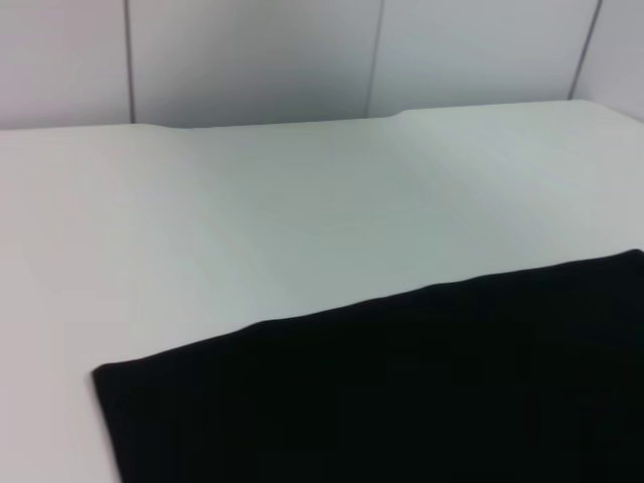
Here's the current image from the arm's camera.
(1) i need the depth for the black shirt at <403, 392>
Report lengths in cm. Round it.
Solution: 41 cm
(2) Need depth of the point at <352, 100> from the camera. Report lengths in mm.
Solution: 847 mm
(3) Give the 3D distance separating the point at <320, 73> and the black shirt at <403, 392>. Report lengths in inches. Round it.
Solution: 20 in
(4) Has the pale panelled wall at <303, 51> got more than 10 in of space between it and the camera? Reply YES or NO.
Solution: YES
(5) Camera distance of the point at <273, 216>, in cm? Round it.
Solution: 58 cm
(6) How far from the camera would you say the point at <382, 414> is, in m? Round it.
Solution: 0.39 m
